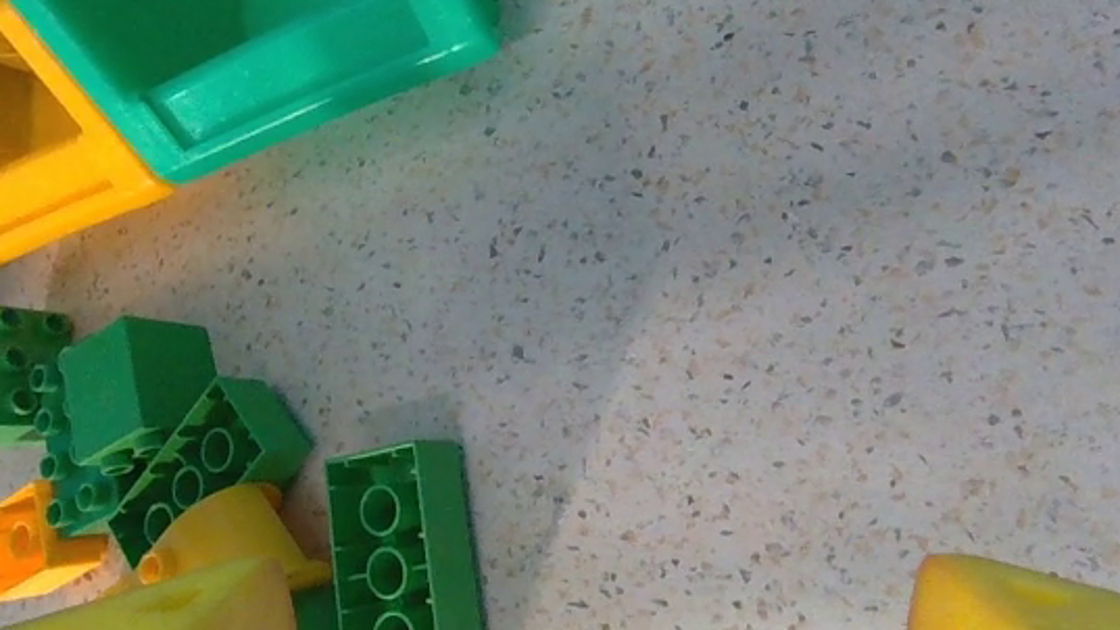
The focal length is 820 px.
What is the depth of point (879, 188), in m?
0.194
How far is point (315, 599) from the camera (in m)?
0.230
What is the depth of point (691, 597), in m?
0.198
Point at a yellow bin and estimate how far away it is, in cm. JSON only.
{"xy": [21, 172], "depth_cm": 26.5}
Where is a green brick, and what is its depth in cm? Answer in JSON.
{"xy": [401, 526], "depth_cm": 21.2}
